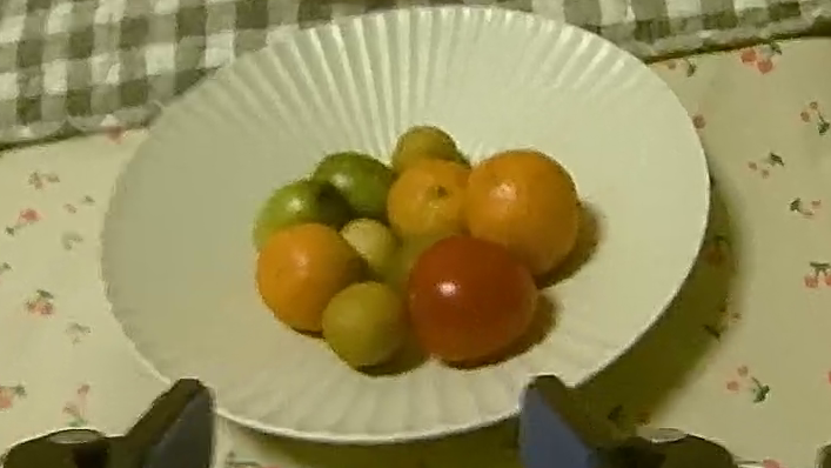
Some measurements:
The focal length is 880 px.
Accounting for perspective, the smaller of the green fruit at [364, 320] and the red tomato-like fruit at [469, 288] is the green fruit.
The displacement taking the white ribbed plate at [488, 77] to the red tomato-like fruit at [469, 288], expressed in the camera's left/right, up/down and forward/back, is 2.0 cm left, 7.4 cm down and 10.9 cm back.
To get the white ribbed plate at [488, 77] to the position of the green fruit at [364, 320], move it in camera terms 5.0 cm left, 8.5 cm down and 9.9 cm back.
